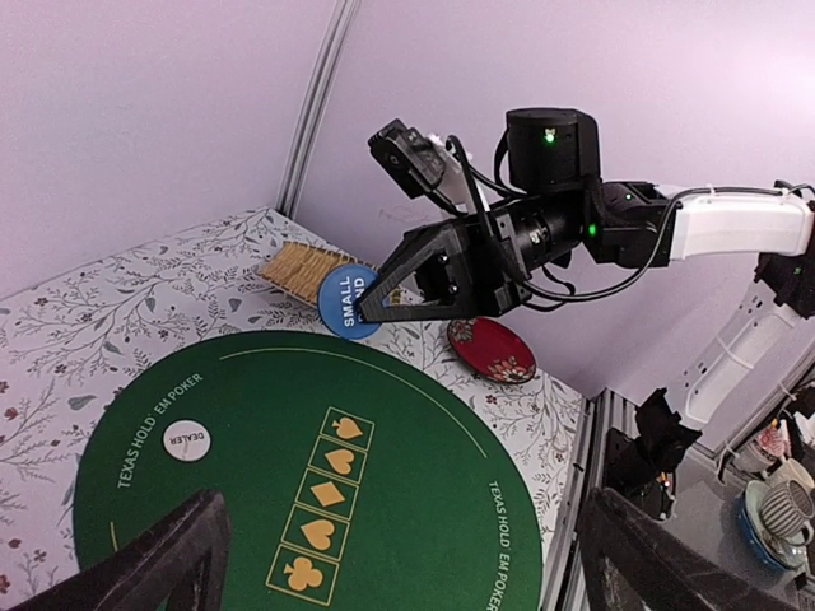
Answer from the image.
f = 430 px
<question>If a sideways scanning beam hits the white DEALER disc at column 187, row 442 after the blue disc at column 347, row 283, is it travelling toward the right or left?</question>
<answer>Left.</answer>
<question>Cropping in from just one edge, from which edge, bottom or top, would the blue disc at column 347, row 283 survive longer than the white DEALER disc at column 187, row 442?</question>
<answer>Bottom.</answer>
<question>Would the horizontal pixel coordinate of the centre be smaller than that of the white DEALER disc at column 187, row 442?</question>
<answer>No.</answer>
